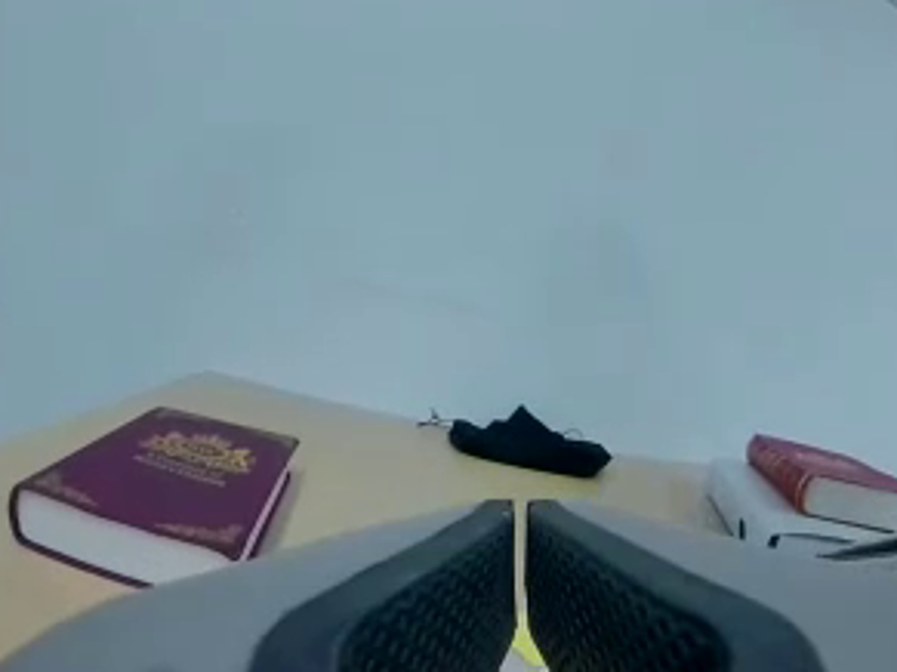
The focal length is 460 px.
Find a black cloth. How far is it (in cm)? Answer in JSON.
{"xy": [516, 439], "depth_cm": 72.5}
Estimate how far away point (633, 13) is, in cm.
88.9
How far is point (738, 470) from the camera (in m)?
0.62
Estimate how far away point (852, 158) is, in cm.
97.7
